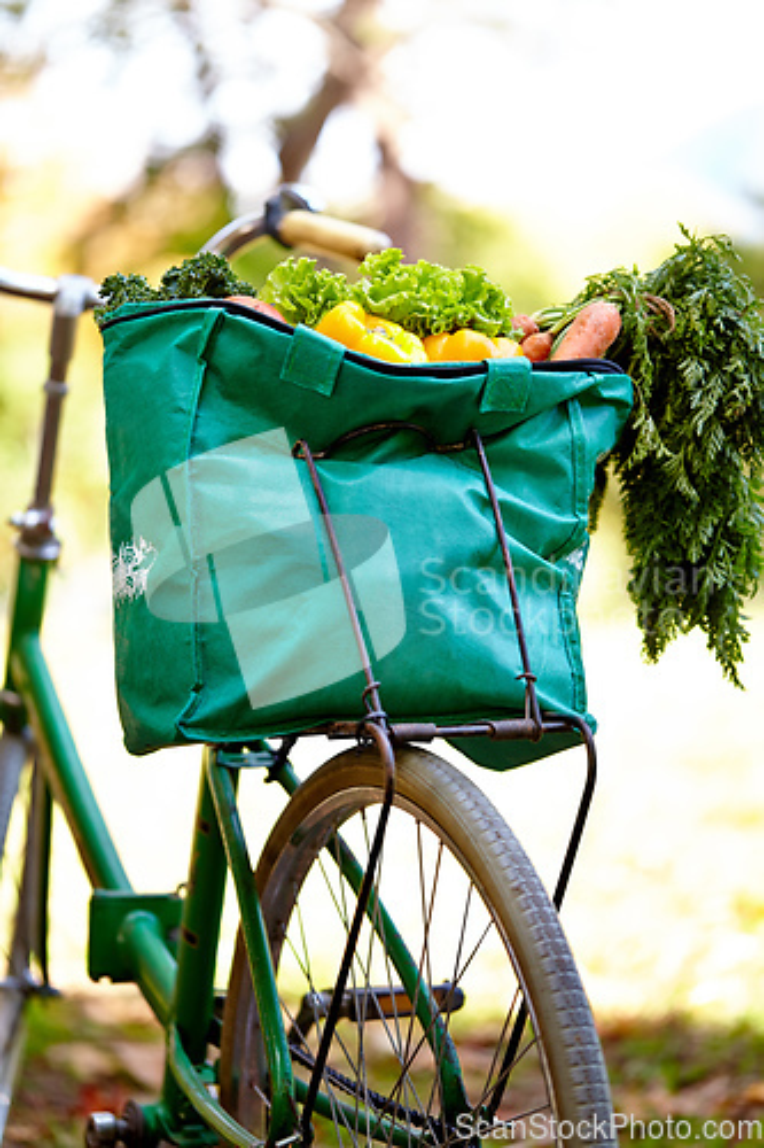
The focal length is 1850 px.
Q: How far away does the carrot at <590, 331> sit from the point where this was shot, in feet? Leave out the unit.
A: 5.0
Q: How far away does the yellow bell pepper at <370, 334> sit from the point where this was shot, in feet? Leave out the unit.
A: 4.9
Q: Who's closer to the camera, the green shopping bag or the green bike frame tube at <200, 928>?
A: green shopping bag
